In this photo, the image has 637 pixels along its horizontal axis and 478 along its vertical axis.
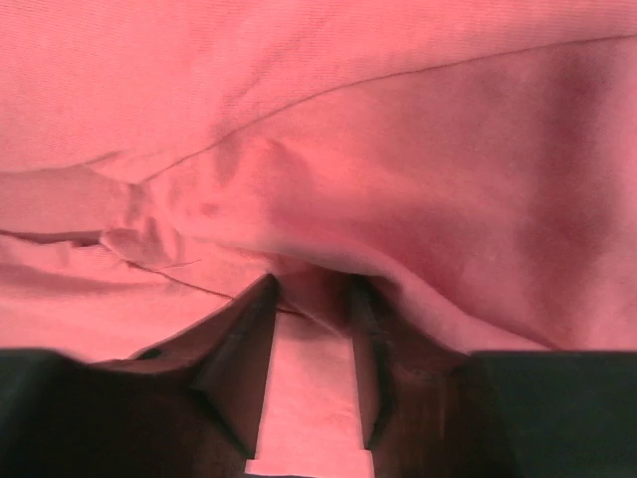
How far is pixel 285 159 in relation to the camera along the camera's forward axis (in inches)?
4.88

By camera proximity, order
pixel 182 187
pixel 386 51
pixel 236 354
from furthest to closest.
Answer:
pixel 182 187, pixel 386 51, pixel 236 354

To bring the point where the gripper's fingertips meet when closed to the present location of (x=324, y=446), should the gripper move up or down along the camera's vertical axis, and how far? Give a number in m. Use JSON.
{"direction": "down", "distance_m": 0.085}

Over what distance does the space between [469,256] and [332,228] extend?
4.7 cm

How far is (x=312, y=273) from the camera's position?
142mm

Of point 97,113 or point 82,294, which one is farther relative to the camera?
point 82,294

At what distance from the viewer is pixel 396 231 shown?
132mm

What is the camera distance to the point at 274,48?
0.104m

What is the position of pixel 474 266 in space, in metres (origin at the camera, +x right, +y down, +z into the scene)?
(0.050, 0.010, 0.132)

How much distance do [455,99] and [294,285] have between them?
8.2cm

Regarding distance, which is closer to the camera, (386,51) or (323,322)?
(386,51)

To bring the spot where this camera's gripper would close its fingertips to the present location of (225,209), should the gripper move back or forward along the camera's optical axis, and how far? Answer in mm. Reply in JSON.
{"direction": "back", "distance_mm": 22}

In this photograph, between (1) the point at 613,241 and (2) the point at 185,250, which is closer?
(1) the point at 613,241

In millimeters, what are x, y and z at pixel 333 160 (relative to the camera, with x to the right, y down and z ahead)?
(2, -25, 126)

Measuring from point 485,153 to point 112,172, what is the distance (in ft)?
0.394

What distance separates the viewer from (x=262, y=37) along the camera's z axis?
0.104 meters

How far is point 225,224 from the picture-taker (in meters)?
0.127

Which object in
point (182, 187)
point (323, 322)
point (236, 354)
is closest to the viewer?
point (236, 354)

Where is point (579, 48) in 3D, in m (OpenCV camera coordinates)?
(0.067, -0.050, 0.102)

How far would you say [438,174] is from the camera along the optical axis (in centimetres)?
12.4

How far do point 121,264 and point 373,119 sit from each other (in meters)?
0.105

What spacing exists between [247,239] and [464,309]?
7.8 centimetres

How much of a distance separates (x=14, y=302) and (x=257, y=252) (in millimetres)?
98

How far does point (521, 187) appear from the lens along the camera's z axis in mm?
124

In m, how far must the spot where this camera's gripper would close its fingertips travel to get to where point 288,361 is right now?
0.042

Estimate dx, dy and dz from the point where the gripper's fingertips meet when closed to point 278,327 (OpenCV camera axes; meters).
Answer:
(-0.015, 0.019, 0.012)

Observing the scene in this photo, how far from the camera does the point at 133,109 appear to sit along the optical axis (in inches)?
4.54
